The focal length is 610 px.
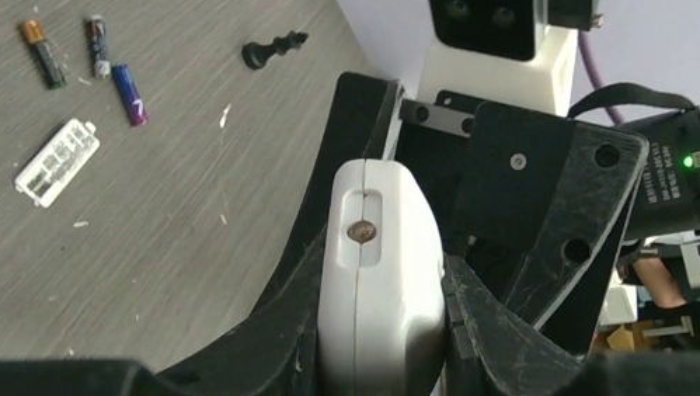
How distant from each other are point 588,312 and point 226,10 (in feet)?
1.476

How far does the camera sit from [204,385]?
7.1 centimetres

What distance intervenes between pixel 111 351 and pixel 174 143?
157 mm

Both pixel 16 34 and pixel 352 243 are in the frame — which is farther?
pixel 16 34

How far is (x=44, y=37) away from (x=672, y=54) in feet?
2.128

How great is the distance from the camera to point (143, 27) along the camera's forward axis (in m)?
0.464

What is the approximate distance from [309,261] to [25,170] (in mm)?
295

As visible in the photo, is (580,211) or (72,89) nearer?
(580,211)

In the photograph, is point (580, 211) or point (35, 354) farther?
point (35, 354)

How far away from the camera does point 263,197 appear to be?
0.540 m

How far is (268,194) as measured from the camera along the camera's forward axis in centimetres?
54.8

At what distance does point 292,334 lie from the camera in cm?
9.1

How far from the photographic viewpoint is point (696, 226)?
26.9 centimetres

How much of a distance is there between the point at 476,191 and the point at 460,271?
0.104 meters

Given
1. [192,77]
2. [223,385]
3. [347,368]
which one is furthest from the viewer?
[192,77]

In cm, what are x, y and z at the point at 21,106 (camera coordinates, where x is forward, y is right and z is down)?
(37.1, -19.4, -5.5)

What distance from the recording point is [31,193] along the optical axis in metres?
0.364

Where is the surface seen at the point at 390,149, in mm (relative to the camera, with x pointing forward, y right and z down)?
(232, 16, -19)

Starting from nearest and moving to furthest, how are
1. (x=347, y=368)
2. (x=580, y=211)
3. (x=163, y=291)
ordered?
1. (x=347, y=368)
2. (x=580, y=211)
3. (x=163, y=291)

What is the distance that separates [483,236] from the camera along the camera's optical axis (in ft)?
0.718

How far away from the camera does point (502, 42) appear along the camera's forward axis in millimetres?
220

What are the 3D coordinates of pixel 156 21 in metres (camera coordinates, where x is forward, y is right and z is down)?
(0.476, -0.148, -0.136)

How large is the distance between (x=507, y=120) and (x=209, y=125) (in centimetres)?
33.6
